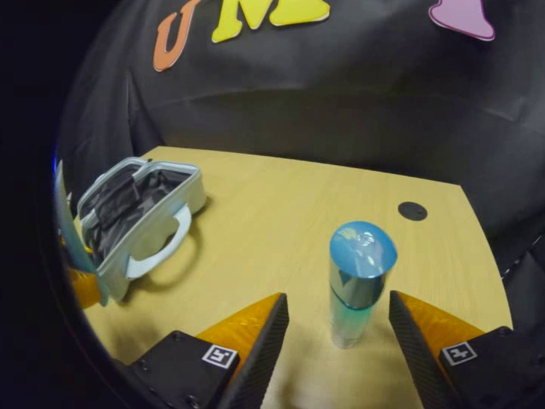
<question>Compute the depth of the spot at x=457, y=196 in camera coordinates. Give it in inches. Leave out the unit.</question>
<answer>17</answer>
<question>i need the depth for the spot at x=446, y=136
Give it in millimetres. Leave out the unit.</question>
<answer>468</answer>
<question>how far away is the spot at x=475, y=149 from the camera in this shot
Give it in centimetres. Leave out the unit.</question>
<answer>45</answer>
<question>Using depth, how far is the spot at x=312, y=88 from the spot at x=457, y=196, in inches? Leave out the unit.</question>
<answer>18</answer>
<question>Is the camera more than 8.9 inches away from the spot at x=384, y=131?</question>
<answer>yes</answer>
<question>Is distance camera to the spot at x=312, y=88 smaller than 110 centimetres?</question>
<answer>yes</answer>
